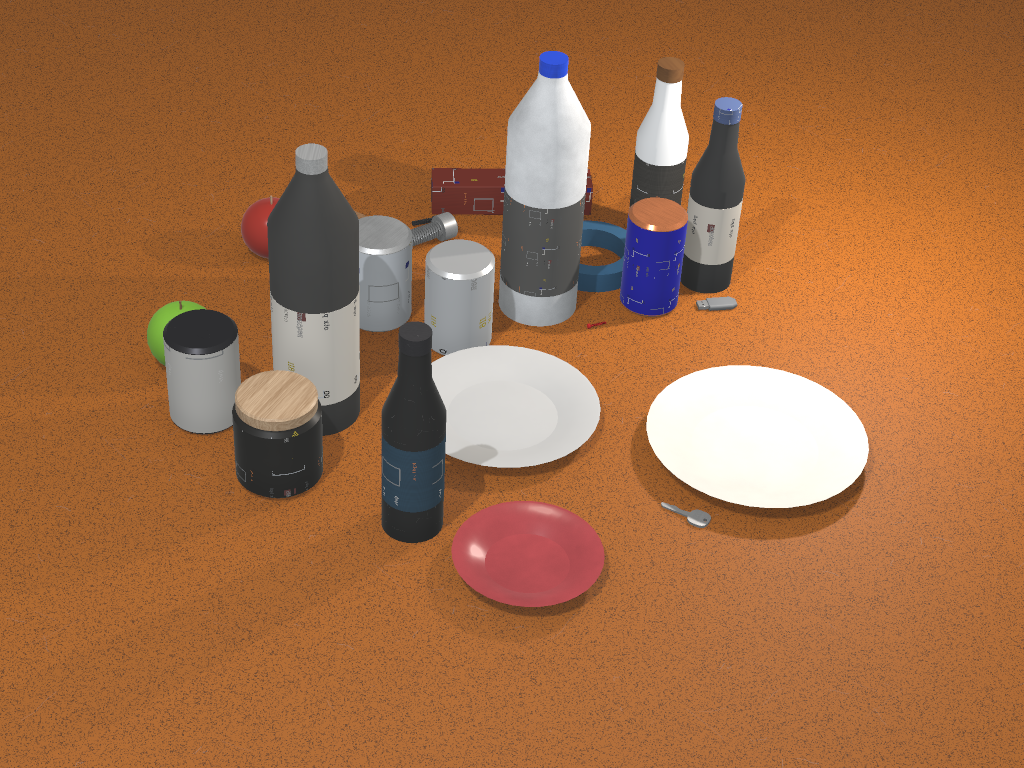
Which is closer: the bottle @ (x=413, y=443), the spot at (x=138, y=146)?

The bottle @ (x=413, y=443) is closer to the camera.

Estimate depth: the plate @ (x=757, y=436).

I'd say 1.90 metres.

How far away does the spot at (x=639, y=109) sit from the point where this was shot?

Roughly 2.43 metres.

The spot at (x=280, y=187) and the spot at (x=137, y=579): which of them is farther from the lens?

My answer is the spot at (x=280, y=187).

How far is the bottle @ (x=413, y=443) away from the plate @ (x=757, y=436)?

Just about 0.41 metres.

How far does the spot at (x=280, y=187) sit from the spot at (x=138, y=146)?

Roughly 0.20 metres.

